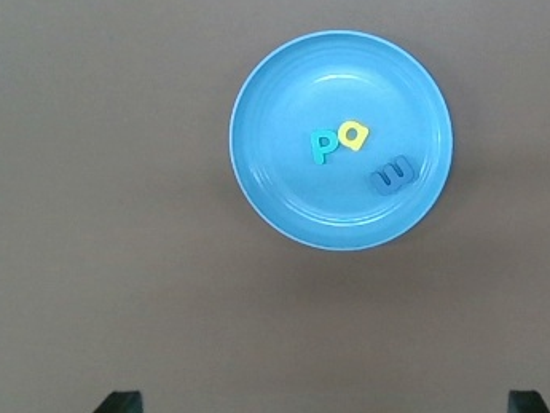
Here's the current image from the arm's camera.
| estimated depth of the point at (99, 230) | 24.8 inches |
| Euclidean the point at (502, 220)–the point at (377, 254) | 4.9 inches |
| distance from the point at (129, 385) to the point at (23, 99) | 11.9 inches |
| measured distance the point at (99, 230) to the point at (174, 137) | 4.8 inches |
| depth of the point at (377, 254) | 23.2 inches |
| lens-to-point at (129, 385) distance | 26.4 inches |
| the point at (174, 137) distance to camera | 23.3 inches |
